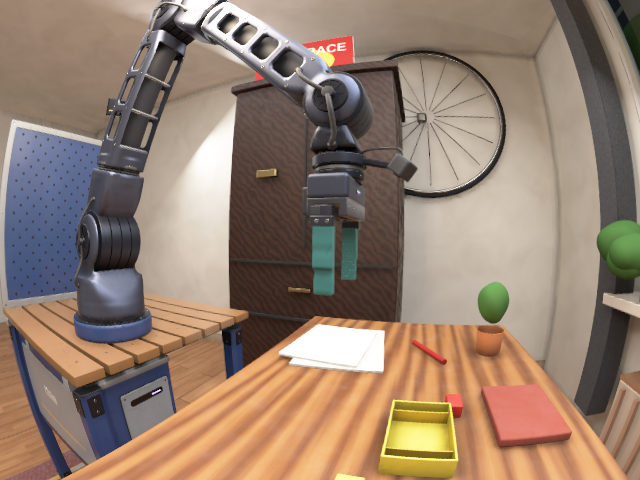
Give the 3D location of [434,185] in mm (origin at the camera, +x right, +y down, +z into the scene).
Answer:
(861, -410, 2089)

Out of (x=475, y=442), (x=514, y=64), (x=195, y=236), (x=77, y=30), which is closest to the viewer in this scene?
(x=475, y=442)

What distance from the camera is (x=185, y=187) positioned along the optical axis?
283.7 centimetres

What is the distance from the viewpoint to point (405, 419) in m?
0.406

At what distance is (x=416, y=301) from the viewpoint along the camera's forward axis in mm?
2139

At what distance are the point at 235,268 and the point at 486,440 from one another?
1515mm

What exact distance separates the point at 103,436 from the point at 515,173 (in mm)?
2578

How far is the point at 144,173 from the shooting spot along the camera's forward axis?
3069 millimetres

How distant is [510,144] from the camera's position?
188.3 cm

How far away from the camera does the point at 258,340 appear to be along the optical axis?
5.265 feet

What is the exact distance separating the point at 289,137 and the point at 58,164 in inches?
44.83

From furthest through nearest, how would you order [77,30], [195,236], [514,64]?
[195,236] → [514,64] → [77,30]

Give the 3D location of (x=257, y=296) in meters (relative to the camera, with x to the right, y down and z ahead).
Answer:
(-0.347, 0.314, 1.601)

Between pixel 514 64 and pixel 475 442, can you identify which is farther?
pixel 514 64

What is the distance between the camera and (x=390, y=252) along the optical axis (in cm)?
137.3

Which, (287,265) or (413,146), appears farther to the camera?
(413,146)

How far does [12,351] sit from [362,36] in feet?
13.435

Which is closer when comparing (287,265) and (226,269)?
(287,265)

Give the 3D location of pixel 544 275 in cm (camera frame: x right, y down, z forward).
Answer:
(172.5, 27.3, 181.0)

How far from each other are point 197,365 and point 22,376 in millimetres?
1728

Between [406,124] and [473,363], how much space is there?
1.973 m

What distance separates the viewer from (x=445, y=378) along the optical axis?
0.560 m

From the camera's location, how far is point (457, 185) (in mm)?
2033
